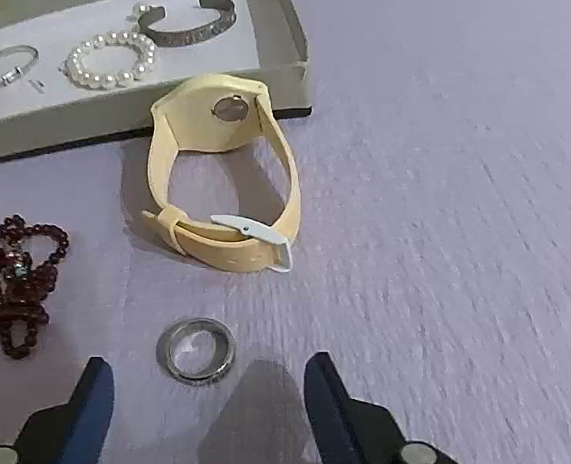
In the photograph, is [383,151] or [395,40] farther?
[395,40]

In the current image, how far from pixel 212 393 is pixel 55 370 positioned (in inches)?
2.14

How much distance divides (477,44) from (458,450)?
24.6cm

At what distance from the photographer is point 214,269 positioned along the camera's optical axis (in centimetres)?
16.4

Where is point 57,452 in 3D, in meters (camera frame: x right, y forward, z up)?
(-0.040, 0.072, -0.040)

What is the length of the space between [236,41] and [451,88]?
13.3cm

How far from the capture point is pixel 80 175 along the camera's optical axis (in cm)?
20.2

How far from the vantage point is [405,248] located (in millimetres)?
167

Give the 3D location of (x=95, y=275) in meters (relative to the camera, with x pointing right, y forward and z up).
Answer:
(-0.070, 0.164, -0.016)

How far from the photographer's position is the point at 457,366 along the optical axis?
136mm

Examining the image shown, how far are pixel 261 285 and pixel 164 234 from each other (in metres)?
0.038

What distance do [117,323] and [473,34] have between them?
0.278 metres

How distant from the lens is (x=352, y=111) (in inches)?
8.75

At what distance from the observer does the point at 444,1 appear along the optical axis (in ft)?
1.042

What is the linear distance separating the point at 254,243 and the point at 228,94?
0.065 metres

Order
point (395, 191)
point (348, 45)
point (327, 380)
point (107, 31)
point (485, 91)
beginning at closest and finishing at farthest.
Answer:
point (327, 380) < point (395, 191) < point (485, 91) < point (348, 45) < point (107, 31)

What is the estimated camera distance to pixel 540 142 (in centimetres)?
20.5

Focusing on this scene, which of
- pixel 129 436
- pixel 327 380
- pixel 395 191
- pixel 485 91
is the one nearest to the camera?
pixel 327 380

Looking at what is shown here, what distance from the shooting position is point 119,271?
6.48 inches

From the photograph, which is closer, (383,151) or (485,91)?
(383,151)

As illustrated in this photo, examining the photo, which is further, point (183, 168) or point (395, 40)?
point (395, 40)

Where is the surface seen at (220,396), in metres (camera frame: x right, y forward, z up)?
(-0.018, 0.133, -0.049)

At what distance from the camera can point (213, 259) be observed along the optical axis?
0.518 feet
